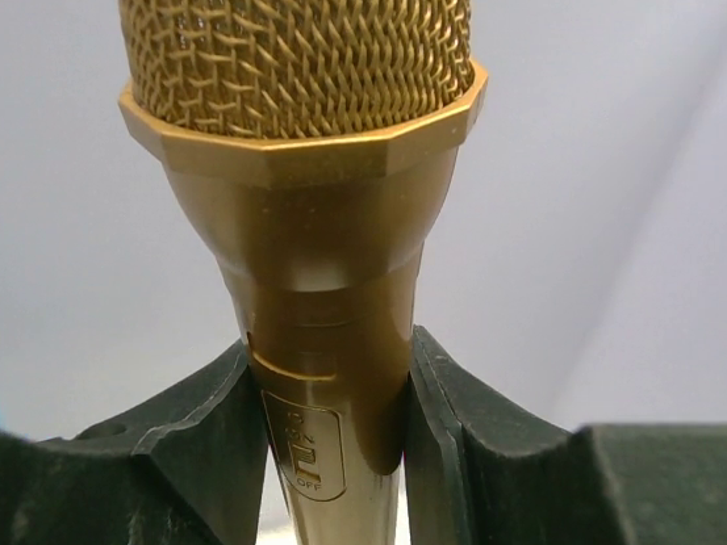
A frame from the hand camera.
**Distance of the spot at pixel (370, 539) relative to the gold microphone at (301, 147)? (in inches)**
about 4.8 inches

**Which of the gold microphone at (301, 147) and the spot at pixel (203, 302) is the camera farther from?**
the spot at pixel (203, 302)

**Say which is nearer to the lens: the spot at pixel (188, 321) or the spot at pixel (11, 99).**
the spot at pixel (11, 99)

**Please tell me whether the spot at pixel (529, 244) or the spot at pixel (370, 539) is farther from the camera.**
the spot at pixel (529, 244)

**Check whether the distance from the camera to the spot at pixel (174, 382) is below 10 inches. Yes or no?**
no

**Depth reading at the spot at pixel (538, 242)? (in inches)**
about 27.9 inches

**Q: distance between the spot at pixel (188, 321) and the spot at pixel (203, 302)? (in inches)**
about 0.9 inches

